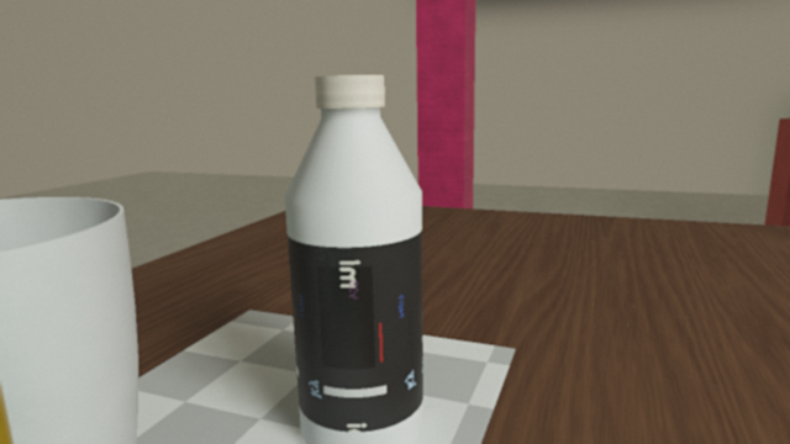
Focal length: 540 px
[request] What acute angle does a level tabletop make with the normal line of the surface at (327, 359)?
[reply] 0°
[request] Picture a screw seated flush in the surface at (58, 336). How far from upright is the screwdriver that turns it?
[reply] 88°
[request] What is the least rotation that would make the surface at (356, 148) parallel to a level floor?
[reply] 62°
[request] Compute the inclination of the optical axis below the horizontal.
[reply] 13°
